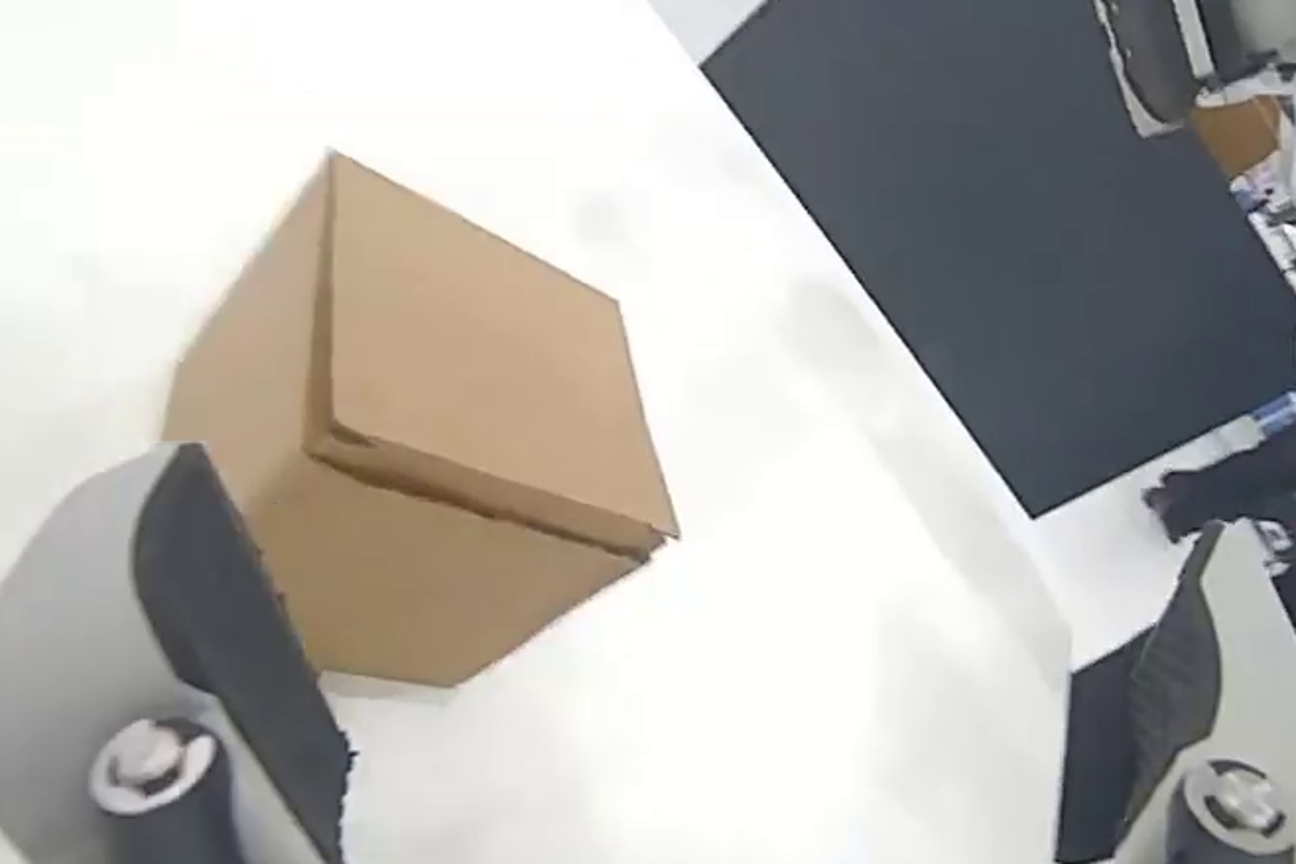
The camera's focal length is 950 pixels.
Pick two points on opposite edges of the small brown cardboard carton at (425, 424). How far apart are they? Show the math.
Real size ≈ 10.6 cm
Edges: (288, 210), (552, 621)
Size in the image = √((552 - 288)² + (621 - 210)²) = 488 px
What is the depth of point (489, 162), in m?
0.389
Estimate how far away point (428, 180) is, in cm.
35.2
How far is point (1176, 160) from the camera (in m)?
1.019
